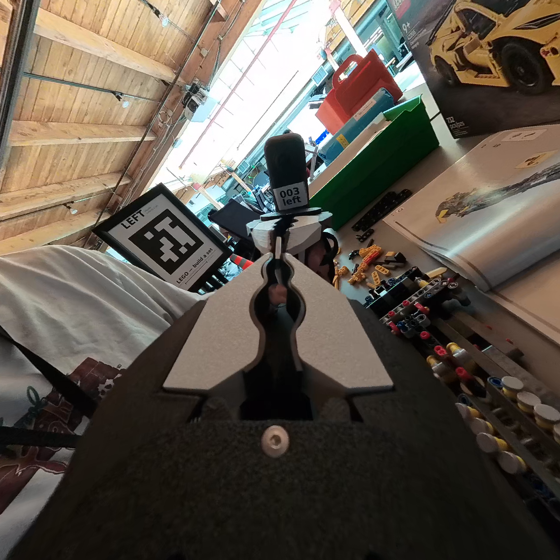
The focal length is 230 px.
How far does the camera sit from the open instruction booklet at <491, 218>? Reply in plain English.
From where the picture was taken, the open instruction booklet at <491, 218> is about 21.8 cm away.
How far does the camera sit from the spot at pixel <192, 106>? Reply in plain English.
From where the picture was taken, the spot at pixel <192, 106> is about 415.4 cm away.
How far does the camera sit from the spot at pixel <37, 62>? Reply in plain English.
From where the picture was taken, the spot at pixel <37, 62> is about 251.0 cm away.
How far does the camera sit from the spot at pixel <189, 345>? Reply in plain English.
From where the picture was taken, the spot at pixel <189, 345> is about 7.6 cm away.
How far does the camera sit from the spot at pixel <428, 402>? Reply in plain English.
From where the picture was taken, the spot at pixel <428, 402> is about 6.0 cm away.
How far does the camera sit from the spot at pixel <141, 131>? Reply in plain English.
From where the picture was taken, the spot at pixel <141, 131> is about 449.9 cm away.
